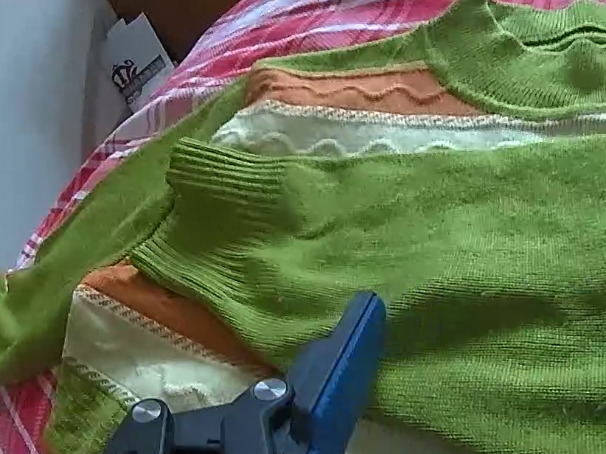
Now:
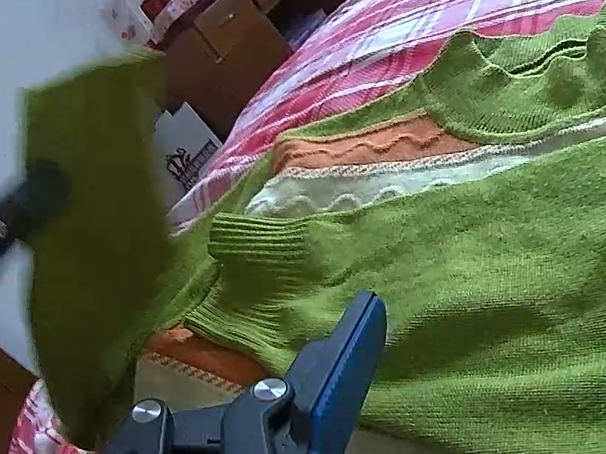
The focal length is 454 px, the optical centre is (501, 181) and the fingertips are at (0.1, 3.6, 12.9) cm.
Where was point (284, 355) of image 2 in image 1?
[249, 314]
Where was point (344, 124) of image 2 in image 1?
[331, 62]
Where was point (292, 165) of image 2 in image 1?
[270, 97]
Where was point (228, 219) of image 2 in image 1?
[194, 146]
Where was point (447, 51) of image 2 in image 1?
[457, 8]
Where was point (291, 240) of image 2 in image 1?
[265, 181]
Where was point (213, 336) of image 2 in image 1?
[163, 278]
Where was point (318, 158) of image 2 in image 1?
[300, 95]
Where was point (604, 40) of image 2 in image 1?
out of view
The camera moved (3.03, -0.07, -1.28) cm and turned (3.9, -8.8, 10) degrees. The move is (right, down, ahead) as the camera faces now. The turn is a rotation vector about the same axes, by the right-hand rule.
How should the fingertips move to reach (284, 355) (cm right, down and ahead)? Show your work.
Match in image 1: (249, 314)
Lens distortion: large, but it mostly cancels out here
Without the rotation = (249, 314) rotated by (-3.9, 8.8, -10) degrees = (356, 373)
Shift in x = 356 − 284 = 72 px
Pixels from centre = 356 − 501 = -145 px
Depth = (focal length × move right − pixels from centre × move ahead) ÷ shift = (454 × 3.03 − (-145) × (-1.28)) ÷ 72 = (1375.62 − 185.6) ÷ 72 = 1190.02 ÷ 72 = 16.5 cm
Right of the camera ≈ -9.1 cm
Down from the camera ≈ 7.3 cm
From the fingertips = (right, down, depth) − fingertips = (-9.1, 7.3, 16.5) − (0.1, 3.6, 12.9) = (-9.2, 3.7, 3.6) cm
Is that point where the fingertips would close? no
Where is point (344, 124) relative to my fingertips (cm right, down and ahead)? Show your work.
Match in image 1: (331, 62)
Lens distortion: too large to triangulate
Depth by eye ≈ 27.6 cm
Right of the camera ≈ -10.0 cm
Down from the camera ≈ -3.6 cm
From the fingertips = (right, down, depth) − fingertips = (-10.0, -3.6, 27.6) − (0.1, 3.6, 12.9) = (-10.1, -7.2, 14.7) cm
Is that point where the fingertips would close? no
